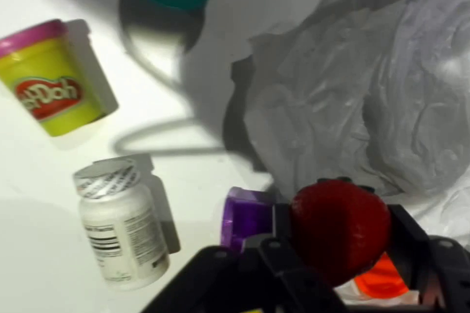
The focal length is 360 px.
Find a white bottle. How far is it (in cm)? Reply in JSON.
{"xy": [118, 218], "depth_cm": 23.5}
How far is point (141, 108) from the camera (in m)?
0.250
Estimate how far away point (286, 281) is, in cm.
9.7
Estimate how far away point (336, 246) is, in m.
0.139
